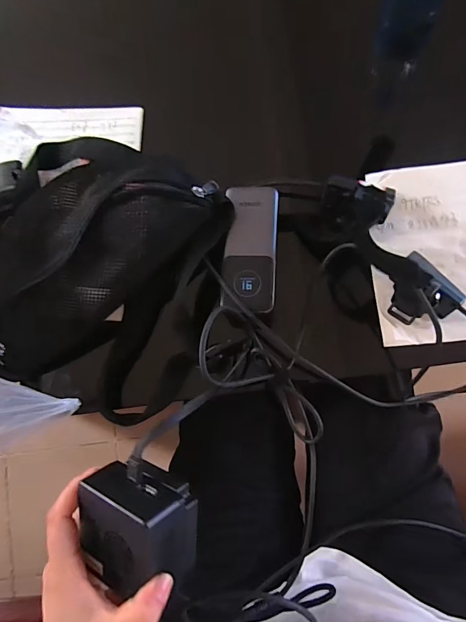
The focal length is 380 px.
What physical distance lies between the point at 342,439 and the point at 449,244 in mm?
240

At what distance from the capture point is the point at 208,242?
386 millimetres

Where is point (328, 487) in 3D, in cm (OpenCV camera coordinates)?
(10.7, 19.9, 40.4)

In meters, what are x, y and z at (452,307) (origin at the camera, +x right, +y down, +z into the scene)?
(0.214, -0.001, 0.368)

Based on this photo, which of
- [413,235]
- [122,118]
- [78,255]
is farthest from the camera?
[122,118]

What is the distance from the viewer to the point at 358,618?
30.6cm

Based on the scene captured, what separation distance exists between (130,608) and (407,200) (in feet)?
1.472

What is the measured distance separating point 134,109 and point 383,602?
0.599 metres

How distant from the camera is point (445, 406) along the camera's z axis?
36.83 inches

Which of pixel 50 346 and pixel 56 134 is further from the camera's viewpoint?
pixel 56 134

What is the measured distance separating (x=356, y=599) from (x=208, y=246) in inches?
14.26

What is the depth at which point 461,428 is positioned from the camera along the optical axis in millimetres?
903

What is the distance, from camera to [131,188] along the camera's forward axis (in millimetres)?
359

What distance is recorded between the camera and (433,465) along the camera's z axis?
40.4 centimetres

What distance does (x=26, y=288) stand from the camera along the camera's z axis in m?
0.368

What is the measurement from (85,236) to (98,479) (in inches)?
8.83

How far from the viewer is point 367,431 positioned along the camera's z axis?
0.406m

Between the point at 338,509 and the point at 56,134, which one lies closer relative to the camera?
the point at 338,509

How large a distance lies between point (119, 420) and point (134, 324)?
0.106 m

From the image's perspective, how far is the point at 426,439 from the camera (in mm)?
427

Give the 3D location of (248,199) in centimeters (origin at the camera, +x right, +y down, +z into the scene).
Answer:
(1.6, -11.1, 39.8)

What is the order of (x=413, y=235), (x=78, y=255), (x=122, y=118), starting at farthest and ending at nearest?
1. (x=122, y=118)
2. (x=413, y=235)
3. (x=78, y=255)
